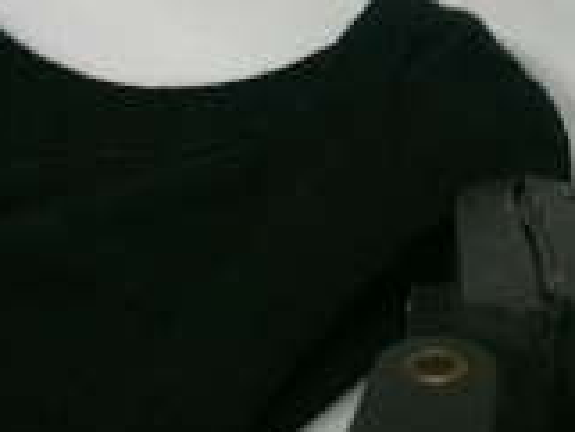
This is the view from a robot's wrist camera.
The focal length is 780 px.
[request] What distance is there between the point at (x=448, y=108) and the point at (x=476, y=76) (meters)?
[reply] ~0.006 metres.
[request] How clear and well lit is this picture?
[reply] It's dim and rather blurry, with little detail in the dark areas.
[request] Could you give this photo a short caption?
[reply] Dark shirt beside a robot gripper
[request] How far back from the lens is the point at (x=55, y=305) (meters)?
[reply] ~0.112 metres.
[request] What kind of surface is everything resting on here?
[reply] A plain, pale surface
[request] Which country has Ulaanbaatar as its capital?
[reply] Mongolia
